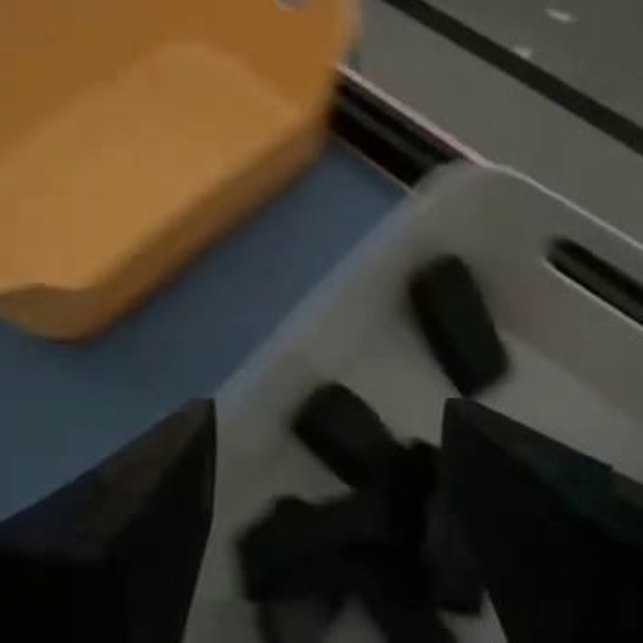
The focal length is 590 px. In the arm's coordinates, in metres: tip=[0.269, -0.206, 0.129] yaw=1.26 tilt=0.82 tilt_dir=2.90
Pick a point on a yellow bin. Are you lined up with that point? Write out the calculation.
Yellow bin: pixel (45, 135)
Going straight down, the gripper lands at: (334, 506)
Gap right in the image ≈ -0.146 m
Gap up in the image ≈ 0.198 m
Image right, in the arm's axes = (cos(yaw), sin(yaw)) = (cos(1.26), sin(1.26)) = (0.306, 0.952)
Image up, in the arm's axes = (-sin(yaw), cos(yaw)) = (-0.952, 0.306)
Move = gap right × image right + gap up × image up = -0.146 × (0.306, 0.952) + 0.198 × (-0.952, 0.306) = (-0.233, -0.078) m
Goal = tip + move = (0.269, -0.206) + (-0.233, -0.078) = (0.036, -0.284) m
Distance to move = √((-0.233)² + (-0.078)²) = 0.246 m
Lined up (within 0.02 m)? 0.246 ≥ 0.02, so no
